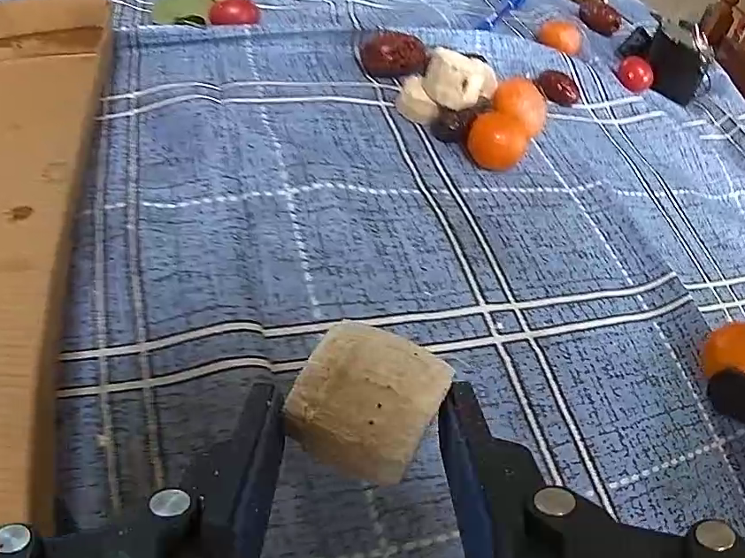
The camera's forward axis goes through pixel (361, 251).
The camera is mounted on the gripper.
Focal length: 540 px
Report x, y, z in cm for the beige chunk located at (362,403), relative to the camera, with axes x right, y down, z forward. (0.0, 3.0, 10.8)
